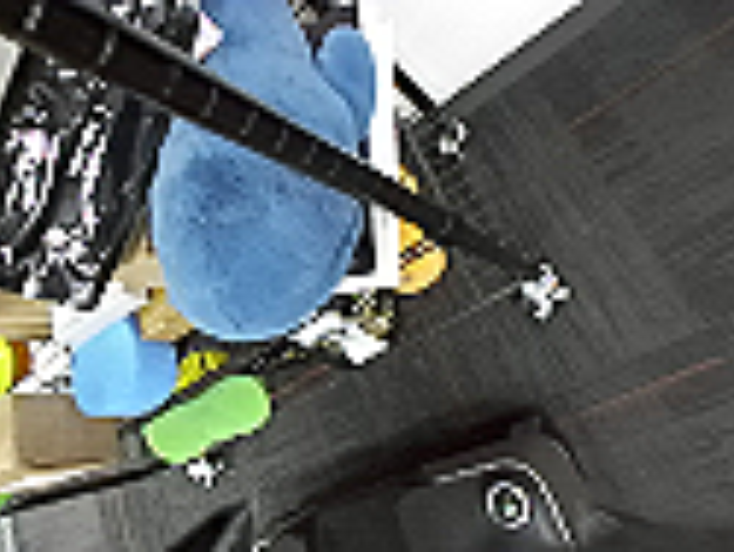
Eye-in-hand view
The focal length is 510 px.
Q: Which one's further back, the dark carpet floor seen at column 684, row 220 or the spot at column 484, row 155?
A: Probably the spot at column 484, row 155.
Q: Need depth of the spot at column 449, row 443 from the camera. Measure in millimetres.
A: About 1027mm.
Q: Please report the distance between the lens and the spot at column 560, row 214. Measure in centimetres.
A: About 97.4cm from the camera.
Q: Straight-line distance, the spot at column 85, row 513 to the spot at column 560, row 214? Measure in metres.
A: I get 1.568m.
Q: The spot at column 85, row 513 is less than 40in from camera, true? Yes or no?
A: no
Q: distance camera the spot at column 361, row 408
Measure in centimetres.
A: It's about 112.4cm away.
